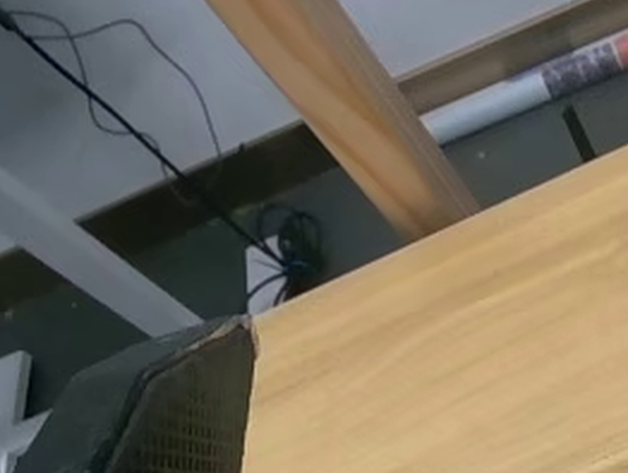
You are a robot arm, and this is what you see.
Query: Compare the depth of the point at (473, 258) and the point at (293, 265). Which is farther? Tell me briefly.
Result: The point at (293, 265) is the more distant one.
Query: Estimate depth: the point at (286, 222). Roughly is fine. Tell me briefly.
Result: About 1.30 m from the camera.
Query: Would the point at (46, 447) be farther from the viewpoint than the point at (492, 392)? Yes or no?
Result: no
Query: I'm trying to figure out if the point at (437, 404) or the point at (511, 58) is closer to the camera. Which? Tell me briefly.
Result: The point at (437, 404) is the nearer one.
